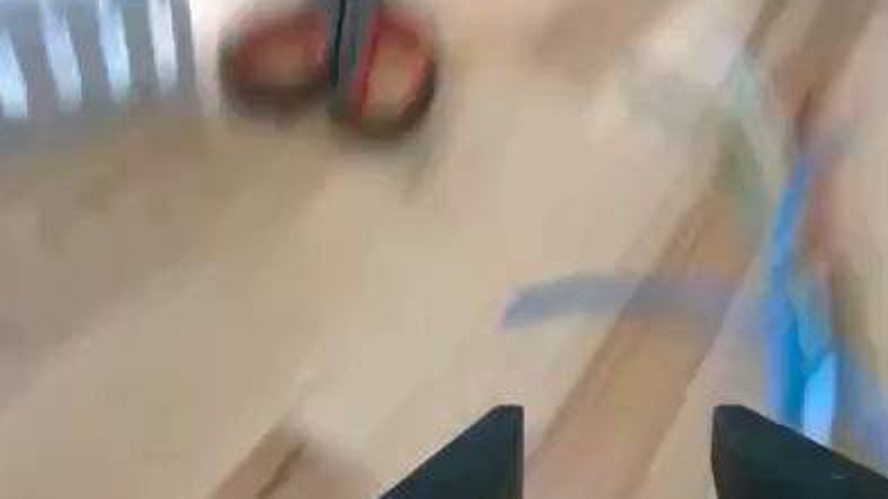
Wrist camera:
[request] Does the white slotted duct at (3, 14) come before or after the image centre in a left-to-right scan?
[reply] before
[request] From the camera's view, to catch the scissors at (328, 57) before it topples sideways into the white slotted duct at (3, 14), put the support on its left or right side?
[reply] left
